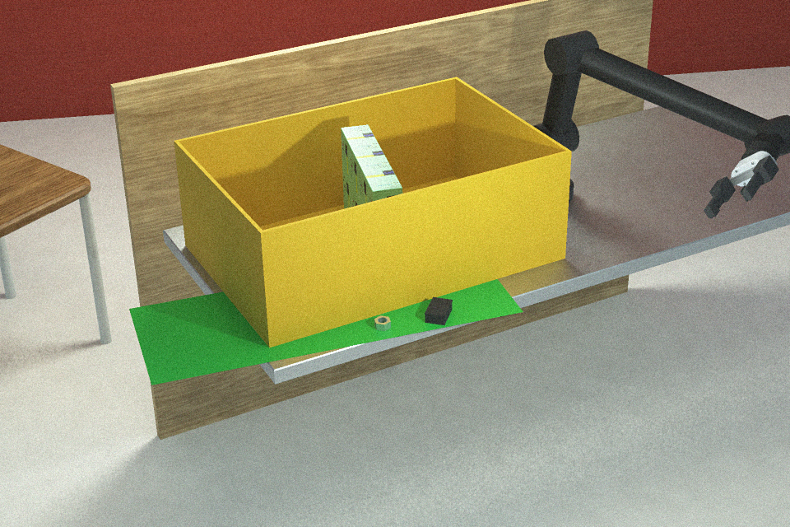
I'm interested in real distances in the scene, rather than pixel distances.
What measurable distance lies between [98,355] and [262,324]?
125.4cm

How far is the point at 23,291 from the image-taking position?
11.822 ft

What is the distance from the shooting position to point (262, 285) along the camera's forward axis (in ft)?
7.022

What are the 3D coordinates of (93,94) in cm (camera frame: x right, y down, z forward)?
(-105.8, -59.3, 458.8)

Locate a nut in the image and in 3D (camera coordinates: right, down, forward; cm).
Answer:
(382,323), at (-2.2, 10.2, 222.9)

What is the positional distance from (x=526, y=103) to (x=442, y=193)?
36.80 inches

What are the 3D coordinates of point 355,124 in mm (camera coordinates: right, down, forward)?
(-76, -271, 2556)

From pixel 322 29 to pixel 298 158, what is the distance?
215.4 centimetres

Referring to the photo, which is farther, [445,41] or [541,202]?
[445,41]

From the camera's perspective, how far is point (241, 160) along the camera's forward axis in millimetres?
2468

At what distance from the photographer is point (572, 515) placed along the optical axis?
2.780m

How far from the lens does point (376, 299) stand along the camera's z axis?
2260 millimetres

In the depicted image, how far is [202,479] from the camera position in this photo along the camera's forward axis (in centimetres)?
289.8

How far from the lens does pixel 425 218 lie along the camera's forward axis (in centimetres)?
223.2

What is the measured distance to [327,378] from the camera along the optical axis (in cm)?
318.1

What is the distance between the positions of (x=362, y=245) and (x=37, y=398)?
1319mm

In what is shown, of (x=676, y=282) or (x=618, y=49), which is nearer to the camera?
(x=618, y=49)

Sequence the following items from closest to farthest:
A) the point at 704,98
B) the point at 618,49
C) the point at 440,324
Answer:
the point at 440,324 → the point at 704,98 → the point at 618,49
